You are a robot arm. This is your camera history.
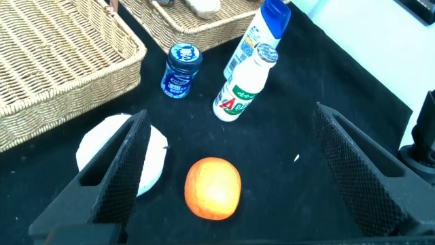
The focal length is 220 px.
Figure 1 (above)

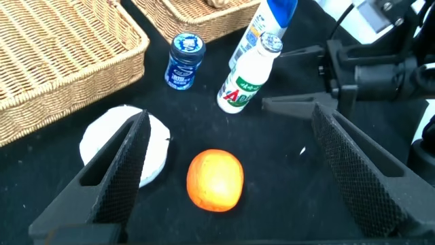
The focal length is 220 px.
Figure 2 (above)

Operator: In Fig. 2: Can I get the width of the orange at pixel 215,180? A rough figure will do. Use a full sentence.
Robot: Measured across, the orange at pixel 215,180 comes to 69 millimetres.
